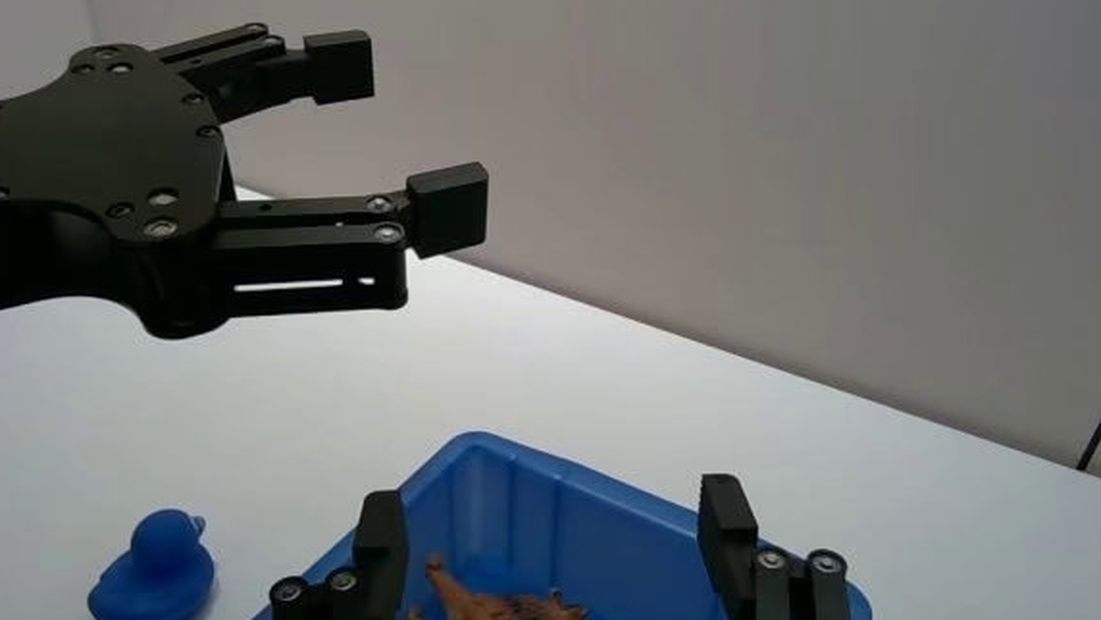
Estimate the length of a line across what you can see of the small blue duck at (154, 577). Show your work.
Physical span ≈ 4.3 cm
Edges: (123, 554), (202, 612)
Span in pixels = √((202 - 123)² + (612 - 554)²) = 98 px
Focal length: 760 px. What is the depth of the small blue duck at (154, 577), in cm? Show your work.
Distance from the camera = focal length × physical span / span in pixels = 760 × 4.3 / 98 = 33.3 cm
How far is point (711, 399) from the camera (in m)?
0.484
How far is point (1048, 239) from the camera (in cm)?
40.7
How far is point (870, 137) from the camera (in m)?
0.437
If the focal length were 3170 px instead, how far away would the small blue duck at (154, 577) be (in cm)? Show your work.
Distance from the camera = focal length × physical span / span in pixels = 3170 × 4.3 / 98 = 139.1 cm
